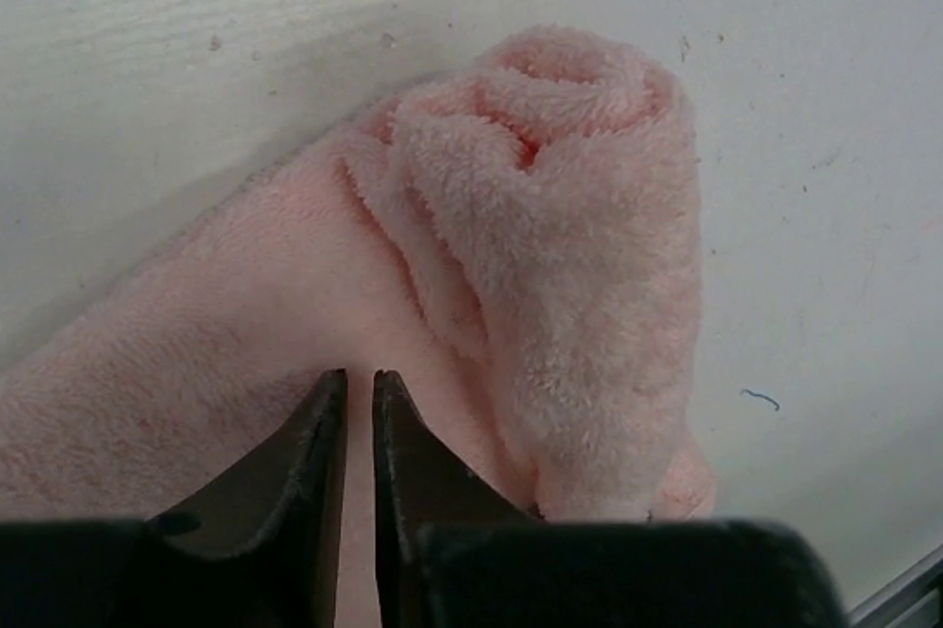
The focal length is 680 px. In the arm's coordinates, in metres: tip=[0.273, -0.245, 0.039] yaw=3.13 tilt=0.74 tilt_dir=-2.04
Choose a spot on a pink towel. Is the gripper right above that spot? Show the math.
Pink towel: at (487, 237)
Going straight down, the gripper lands at: (341, 358)
Offset right in the picture ≈ 0.018 m
Offset up in the picture ≈ 0.033 m
Picture right, in the arm's axes = (cos(yaw), sin(yaw)) = (cos(3.13), sin(3.13)) = (-1.000, 0.012)
Picture up, in the arm's axes = (-sin(yaw), cos(yaw)) = (-0.012, -1.000)
Move = offset right * picture right + offset up * picture up = 0.018 * (-1.000, 0.012) + 0.033 * (-0.012, -1.000) = (-0.018, -0.033) m
New position = tip + move = (0.273, -0.245) + (-0.018, -0.033) = (0.255, -0.278) m
Length of the move = sqrt((-0.018)^2 + (-0.033)^2) = 0.038 m
Lined up (within 0.02 m)? 0.038 >= 0.02, so no
